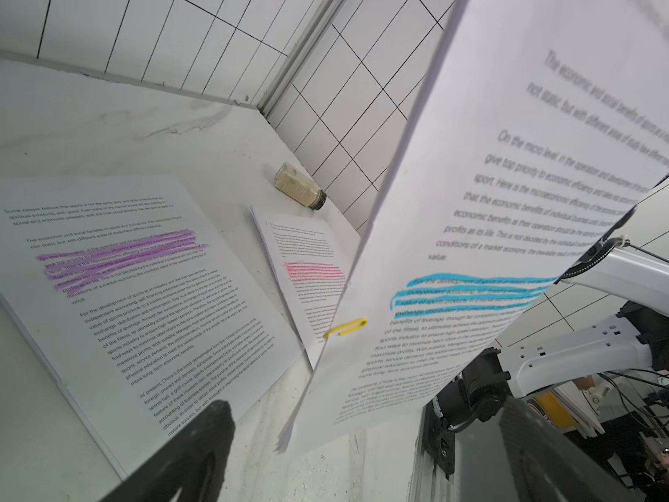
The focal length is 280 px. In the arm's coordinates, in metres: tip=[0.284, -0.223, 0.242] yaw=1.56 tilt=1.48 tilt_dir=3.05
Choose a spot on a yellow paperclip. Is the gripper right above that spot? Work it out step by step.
Yellow paperclip: pixel (346, 327)
Going straight down, the gripper lands: below the picture
Gap right in the picture ~ -0.002 m
Gap up in the picture ~ 0.037 m
Picture right, in the arm's axes = (cos(yaw), sin(yaw)) = (cos(1.56), sin(1.56)) = (0.011, 1.000)
Picture up, in the arm's axes = (-sin(yaw), cos(yaw)) = (-1.000, 0.011)
Move = gap right * picture right + gap up * picture up = -0.002 * (0.011, 1.000) + 0.037 * (-1.000, 0.011) = (-0.037, -0.002) m
Target = tip + move = (0.284, -0.223) + (-0.037, -0.002) = (0.247, -0.225) m
Length of the move = sqrt((-0.037)**2 + (-0.002)**2) = 0.037 m
Lined up (within 0.02 m)? 0.037 >= 0.02, so no
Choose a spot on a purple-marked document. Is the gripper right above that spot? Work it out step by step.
Purple-marked document: pixel (118, 282)
Going straight down, the gripper lands: below the picture
Gap right in the picture ~ -0.120 m
Gap up in the picture ~ 0.162 m
Picture right, in the arm's axes = (cos(yaw), sin(yaw)) = (cos(1.56), sin(1.56)) = (0.011, 1.000)
Picture up, in the arm's axes = (-sin(yaw), cos(yaw)) = (-1.000, 0.011)
Move = gap right * picture right + gap up * picture up = -0.120 * (0.011, 1.000) + 0.162 * (-1.000, 0.011) = (-0.163, -0.118) m
Target = tip + move = (0.284, -0.223) + (-0.163, -0.118) = (0.121, -0.341) m
Length of the move = sqrt((-0.163)**2 + (-0.118)**2) = 0.201 m
Lined up (within 0.02 m)? 0.201 >= 0.02, so no
